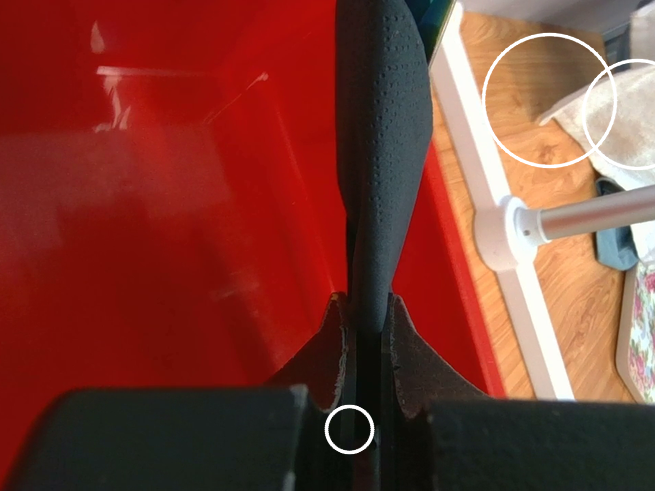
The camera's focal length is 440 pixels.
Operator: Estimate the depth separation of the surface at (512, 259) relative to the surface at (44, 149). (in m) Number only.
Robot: 0.158
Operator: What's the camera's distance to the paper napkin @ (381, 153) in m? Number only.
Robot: 0.102
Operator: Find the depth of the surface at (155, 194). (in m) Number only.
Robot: 0.189
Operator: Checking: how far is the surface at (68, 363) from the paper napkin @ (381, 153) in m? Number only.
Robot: 0.132
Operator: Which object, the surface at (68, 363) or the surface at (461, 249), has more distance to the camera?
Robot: surface at (461, 249)
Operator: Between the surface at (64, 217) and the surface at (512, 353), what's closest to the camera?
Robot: surface at (64, 217)
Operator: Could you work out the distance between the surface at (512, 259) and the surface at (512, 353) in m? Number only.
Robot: 0.081
